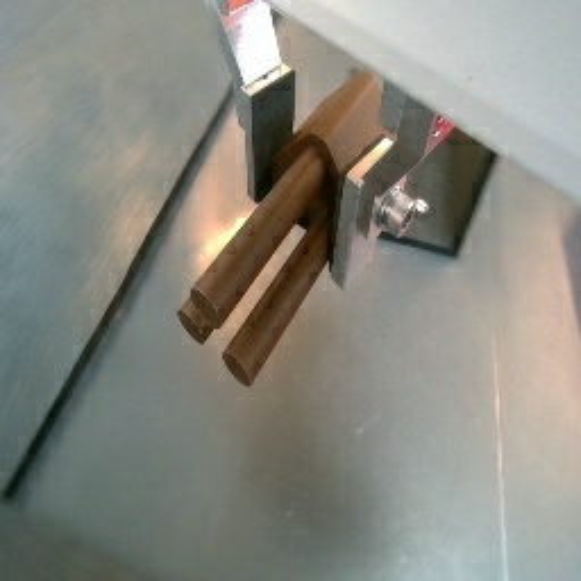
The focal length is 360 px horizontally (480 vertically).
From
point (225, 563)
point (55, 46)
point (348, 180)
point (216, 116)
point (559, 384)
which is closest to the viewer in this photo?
point (348, 180)

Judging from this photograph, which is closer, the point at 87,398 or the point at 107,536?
the point at 107,536

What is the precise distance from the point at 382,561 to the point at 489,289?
0.159 metres

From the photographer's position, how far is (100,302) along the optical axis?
0.766 ft

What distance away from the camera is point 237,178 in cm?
31.0

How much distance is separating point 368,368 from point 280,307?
4.82 inches

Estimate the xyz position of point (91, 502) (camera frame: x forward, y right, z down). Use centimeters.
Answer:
(18.8, -10.3, 8.4)

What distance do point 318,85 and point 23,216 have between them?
28.8 cm

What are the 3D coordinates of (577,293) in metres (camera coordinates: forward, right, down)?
(0.246, 0.206, 0.001)

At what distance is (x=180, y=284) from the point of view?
0.841 ft

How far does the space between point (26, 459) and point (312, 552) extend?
6.41 inches

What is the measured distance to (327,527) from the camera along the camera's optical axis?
18.1 centimetres

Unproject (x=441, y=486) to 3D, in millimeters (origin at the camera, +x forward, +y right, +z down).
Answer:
(189, 85, 78)

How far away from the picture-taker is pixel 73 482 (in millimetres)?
193

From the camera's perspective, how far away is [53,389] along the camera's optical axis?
0.206 m

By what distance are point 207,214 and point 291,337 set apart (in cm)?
11.1

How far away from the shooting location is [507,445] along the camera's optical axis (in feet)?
0.651

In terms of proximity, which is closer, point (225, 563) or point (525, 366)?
point (225, 563)

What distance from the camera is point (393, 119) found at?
0.104 meters

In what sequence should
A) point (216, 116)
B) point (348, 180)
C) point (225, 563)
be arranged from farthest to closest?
point (216, 116) → point (225, 563) → point (348, 180)

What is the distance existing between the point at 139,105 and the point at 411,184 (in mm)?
226

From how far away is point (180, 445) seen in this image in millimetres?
202

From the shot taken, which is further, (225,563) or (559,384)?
(559,384)
